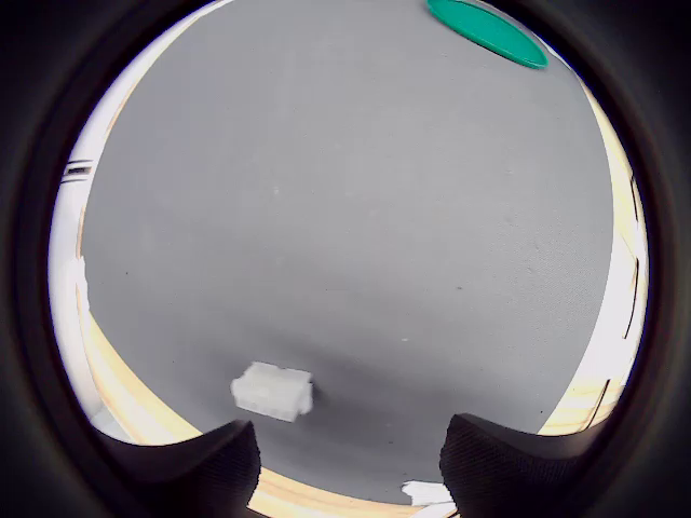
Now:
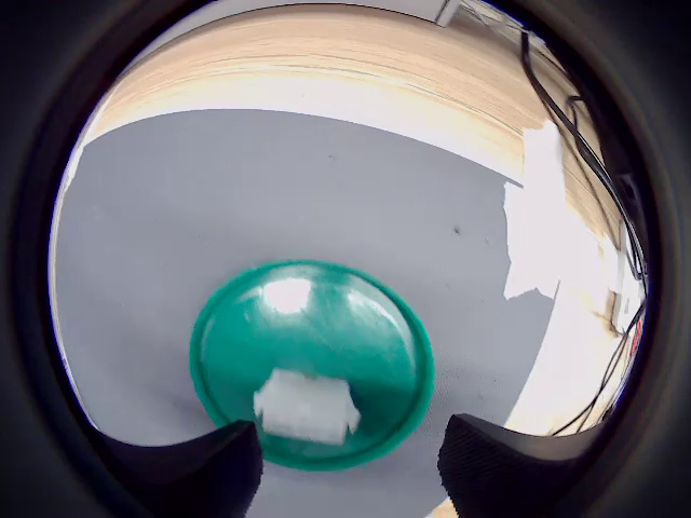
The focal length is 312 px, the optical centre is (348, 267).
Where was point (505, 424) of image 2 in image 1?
[595, 115]
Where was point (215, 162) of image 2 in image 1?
out of view
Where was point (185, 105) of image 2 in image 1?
out of view
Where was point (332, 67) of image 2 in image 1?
out of view
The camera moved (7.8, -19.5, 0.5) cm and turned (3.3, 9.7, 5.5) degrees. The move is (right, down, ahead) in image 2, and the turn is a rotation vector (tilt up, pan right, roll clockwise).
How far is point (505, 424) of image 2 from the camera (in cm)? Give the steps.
Match in image 1: (595, 115)
Lens distortion: too large to triangulate
Depth by eye ~ 10.1 cm
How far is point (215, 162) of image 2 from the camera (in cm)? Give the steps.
Match in image 1: out of view, so can't triangulate
Depth by eye ~ 9.3 cm
